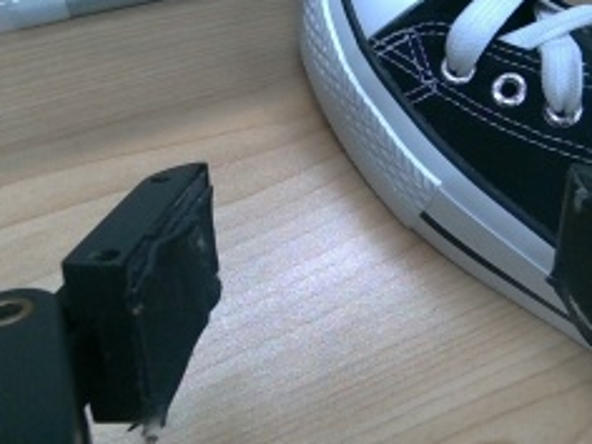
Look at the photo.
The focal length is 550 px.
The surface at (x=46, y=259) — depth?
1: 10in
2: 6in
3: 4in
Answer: 2
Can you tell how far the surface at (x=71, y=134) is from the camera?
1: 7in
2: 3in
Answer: 1
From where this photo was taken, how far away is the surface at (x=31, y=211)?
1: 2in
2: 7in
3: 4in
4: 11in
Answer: 2
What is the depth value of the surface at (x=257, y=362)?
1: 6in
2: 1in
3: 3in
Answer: 1
